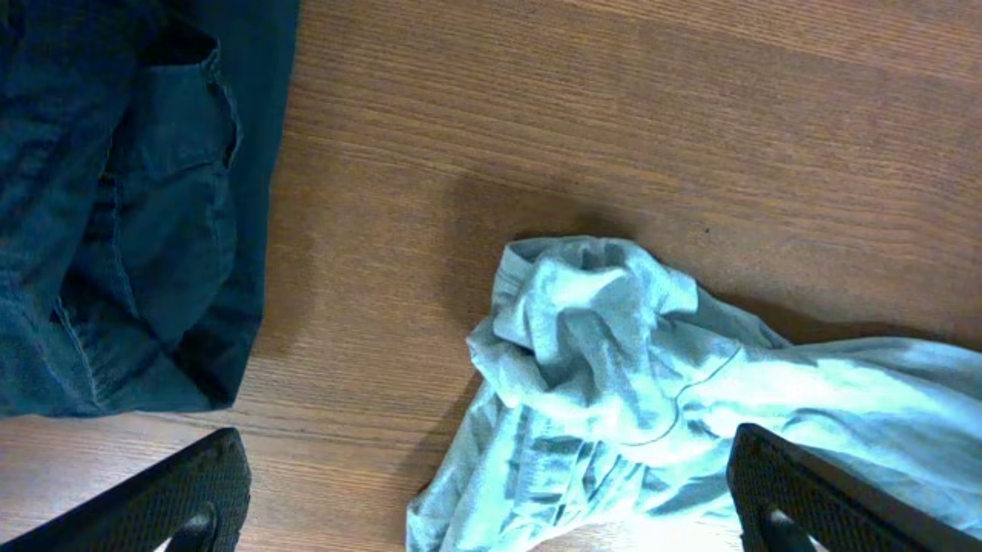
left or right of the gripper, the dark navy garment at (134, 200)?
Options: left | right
left
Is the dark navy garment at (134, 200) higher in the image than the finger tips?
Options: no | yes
yes
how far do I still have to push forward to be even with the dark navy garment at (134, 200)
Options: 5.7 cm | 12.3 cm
12.3 cm
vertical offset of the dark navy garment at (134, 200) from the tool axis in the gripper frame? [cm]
up 1.2 cm
